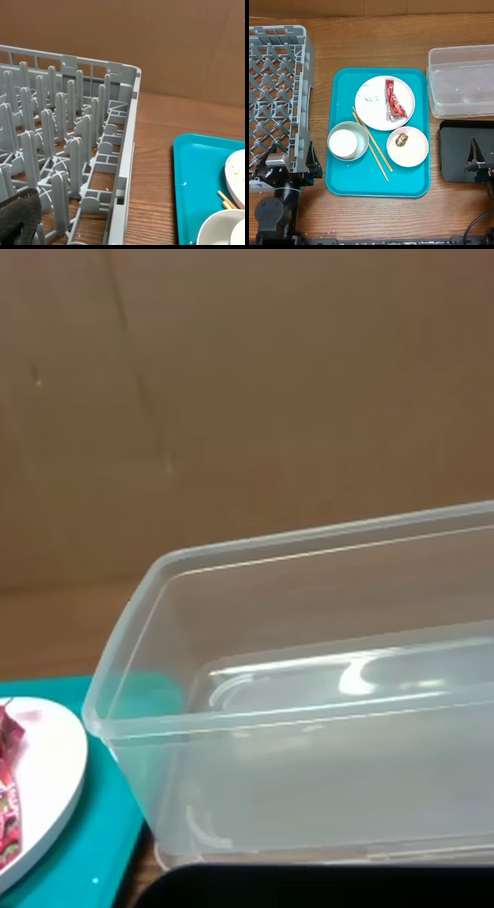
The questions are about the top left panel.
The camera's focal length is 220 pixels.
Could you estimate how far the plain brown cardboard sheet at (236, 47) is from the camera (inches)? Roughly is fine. 20 in, roughly.
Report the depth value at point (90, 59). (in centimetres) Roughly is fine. I'd estimate 47 cm.
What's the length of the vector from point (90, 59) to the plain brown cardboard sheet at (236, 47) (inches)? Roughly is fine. Somewhere around 14 in.
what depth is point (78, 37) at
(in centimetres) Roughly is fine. Somewhere near 55 cm.
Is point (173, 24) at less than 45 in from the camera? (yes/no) yes
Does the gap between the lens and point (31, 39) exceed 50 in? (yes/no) no
